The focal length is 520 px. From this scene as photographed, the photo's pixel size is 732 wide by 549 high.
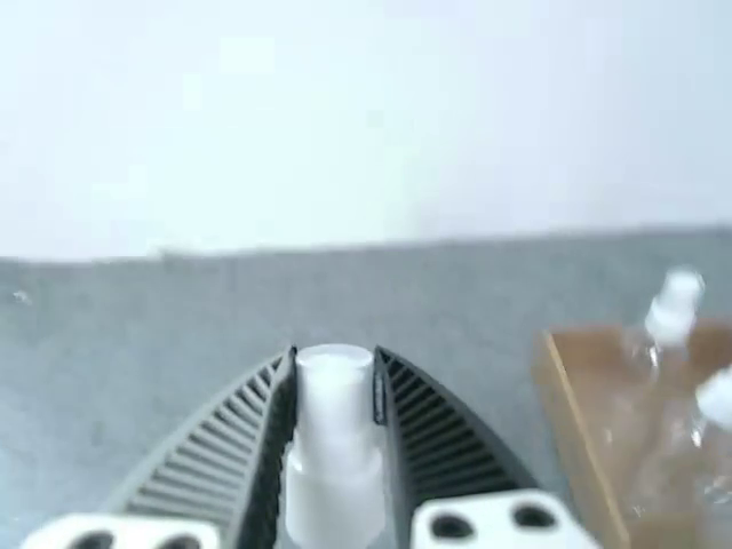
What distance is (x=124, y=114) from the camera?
1.514ft

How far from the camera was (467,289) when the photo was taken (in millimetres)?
475

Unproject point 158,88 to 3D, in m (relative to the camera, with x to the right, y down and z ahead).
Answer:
(-0.176, -0.162, 0.444)

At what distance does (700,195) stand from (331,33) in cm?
39.9

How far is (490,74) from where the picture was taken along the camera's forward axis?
1.437 ft

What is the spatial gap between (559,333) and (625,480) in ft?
0.355

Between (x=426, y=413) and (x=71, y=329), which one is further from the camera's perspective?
(x=71, y=329)

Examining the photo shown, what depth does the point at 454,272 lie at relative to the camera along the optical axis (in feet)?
1.608

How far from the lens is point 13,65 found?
1.403 ft

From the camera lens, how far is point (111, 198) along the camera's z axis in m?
0.526

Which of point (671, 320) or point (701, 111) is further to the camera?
point (701, 111)

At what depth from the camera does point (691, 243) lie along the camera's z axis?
19.75 inches

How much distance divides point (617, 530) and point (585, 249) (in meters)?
0.278

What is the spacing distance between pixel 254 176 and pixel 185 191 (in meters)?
0.073

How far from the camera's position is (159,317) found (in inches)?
18.13

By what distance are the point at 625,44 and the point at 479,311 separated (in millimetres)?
246

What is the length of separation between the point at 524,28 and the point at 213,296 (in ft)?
1.140

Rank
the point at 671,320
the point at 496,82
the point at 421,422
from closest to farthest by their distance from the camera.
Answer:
the point at 421,422 → the point at 671,320 → the point at 496,82

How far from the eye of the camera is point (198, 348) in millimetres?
434

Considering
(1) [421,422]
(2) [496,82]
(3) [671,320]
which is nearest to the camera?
(1) [421,422]

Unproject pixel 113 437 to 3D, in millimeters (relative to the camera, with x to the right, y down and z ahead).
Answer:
(-184, 117, 380)

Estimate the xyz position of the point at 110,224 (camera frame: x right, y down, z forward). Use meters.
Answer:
(-0.269, -0.056, 0.549)
